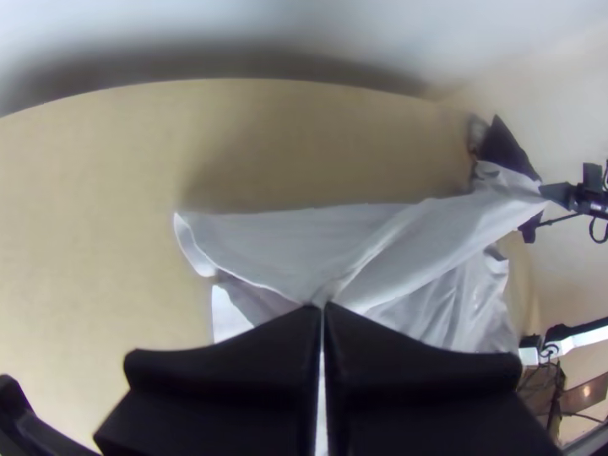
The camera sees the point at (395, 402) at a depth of 3.7 centimetres.
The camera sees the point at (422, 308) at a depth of 35.6 centimetres.
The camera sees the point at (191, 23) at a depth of 36.5 centimetres.
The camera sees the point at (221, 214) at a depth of 25.8 centimetres.
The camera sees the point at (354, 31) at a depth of 51.4 centimetres.
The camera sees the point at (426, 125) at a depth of 51.5 centimetres.
